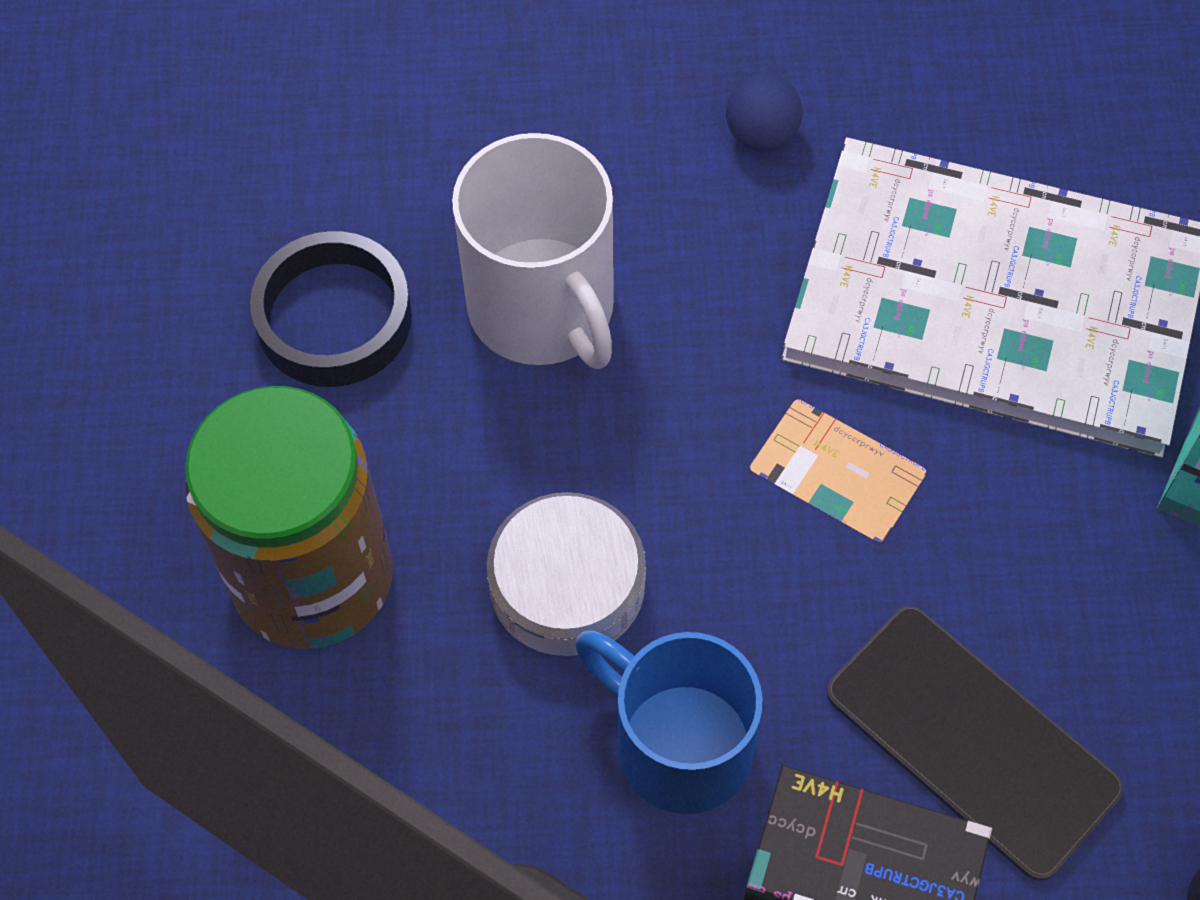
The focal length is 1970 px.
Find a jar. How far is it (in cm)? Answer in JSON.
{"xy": [290, 516], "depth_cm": 94.4}
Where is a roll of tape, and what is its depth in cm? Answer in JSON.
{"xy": [318, 256], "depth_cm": 116.9}
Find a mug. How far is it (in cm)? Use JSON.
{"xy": [532, 223], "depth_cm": 116.5}
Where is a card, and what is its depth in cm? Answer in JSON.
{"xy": [838, 470], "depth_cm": 111.3}
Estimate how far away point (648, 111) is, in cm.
122.6
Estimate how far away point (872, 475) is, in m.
1.112
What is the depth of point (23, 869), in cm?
101.8
